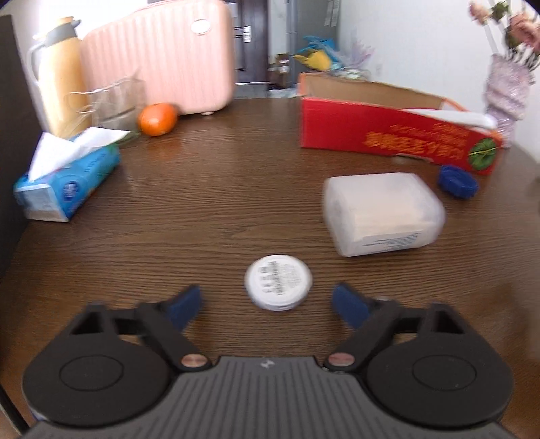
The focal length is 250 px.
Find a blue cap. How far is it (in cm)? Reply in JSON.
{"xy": [454, 180], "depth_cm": 23.1}
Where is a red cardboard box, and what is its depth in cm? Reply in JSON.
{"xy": [346, 114], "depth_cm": 27.5}
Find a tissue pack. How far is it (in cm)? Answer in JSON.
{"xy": [55, 196], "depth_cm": 19.4}
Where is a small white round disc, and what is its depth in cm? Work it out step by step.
Pixel: (276, 281)
Opposite edges: (244, 282), (311, 282)
Apparent span = 311 − 244 = 67 px
Physical span ≈ 4.3 cm
Distance = focal length × physical span / apparent span = 250 × 4.3 / 67 = 16.0 cm
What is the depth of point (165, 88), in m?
0.38
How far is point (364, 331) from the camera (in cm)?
7.3
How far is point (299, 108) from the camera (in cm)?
45.2
